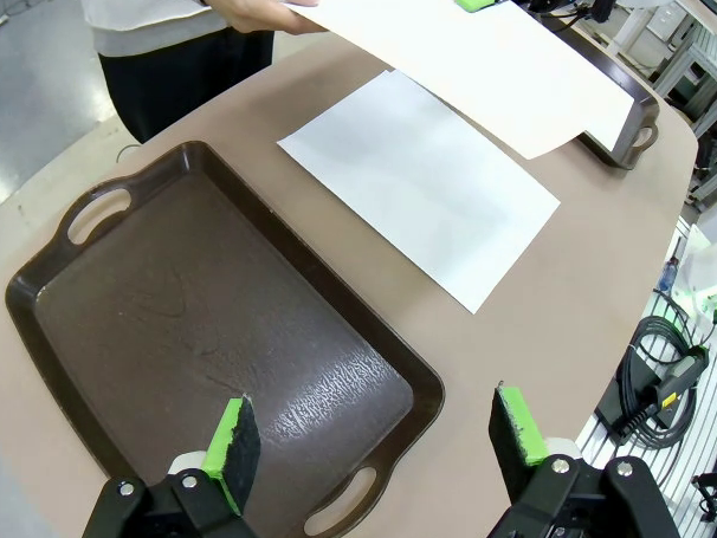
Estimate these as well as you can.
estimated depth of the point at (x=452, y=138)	533 millimeters
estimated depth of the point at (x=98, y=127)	1462 millimeters
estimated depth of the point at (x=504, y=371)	423 millimeters
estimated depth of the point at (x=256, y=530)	326 millimeters
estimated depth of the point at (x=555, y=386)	426 millimeters
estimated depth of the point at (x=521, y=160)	540 millimeters
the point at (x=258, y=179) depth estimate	465 millimeters
